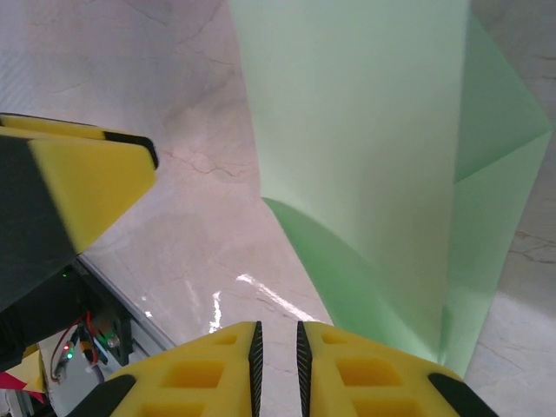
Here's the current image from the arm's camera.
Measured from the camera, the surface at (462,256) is 0.106 metres away.
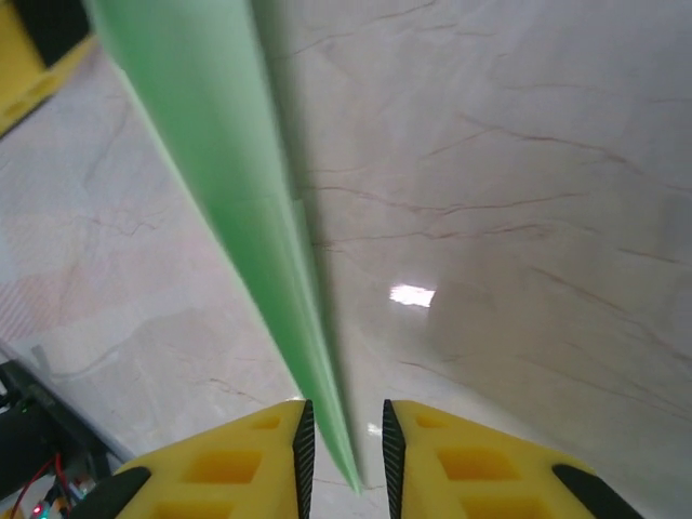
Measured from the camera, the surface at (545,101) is 0.074 metres away.
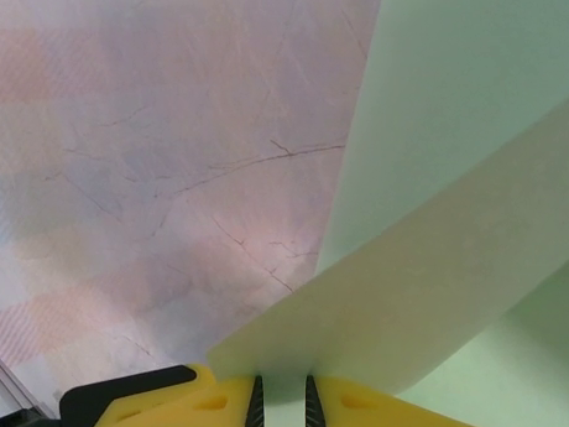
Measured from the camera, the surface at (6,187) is 0.328 metres away.
